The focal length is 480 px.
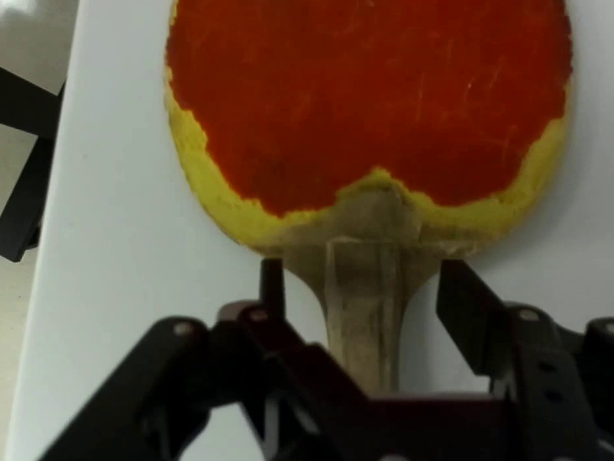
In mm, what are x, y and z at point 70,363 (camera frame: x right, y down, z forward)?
(-93, 52, 183)

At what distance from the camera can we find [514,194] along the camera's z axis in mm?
184

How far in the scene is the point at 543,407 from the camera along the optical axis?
3.39 inches

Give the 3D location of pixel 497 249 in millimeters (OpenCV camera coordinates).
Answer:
(72, 7, 190)

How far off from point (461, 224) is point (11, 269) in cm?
114.3

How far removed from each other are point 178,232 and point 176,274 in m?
0.016

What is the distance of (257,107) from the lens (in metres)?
0.180

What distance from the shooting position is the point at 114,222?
0.603 feet

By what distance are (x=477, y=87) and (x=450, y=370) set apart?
0.107 meters

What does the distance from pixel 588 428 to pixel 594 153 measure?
13.9cm

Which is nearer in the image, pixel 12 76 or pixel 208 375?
pixel 208 375

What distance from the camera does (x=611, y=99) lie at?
188mm

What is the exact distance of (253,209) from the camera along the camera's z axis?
18.0 centimetres

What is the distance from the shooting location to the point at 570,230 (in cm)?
18.9

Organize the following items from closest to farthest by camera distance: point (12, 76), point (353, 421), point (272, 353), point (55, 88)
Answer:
point (353, 421)
point (272, 353)
point (12, 76)
point (55, 88)

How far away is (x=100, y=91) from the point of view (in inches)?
7.24

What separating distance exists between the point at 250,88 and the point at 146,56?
44mm

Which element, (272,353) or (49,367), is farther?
(49,367)

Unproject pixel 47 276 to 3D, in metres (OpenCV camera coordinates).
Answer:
(-0.102, 0.018, 0.183)

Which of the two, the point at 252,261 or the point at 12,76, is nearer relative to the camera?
the point at 252,261

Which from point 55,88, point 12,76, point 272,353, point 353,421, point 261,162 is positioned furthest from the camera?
point 55,88

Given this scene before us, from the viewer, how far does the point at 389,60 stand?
182 millimetres

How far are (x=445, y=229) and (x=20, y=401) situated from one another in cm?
17.7
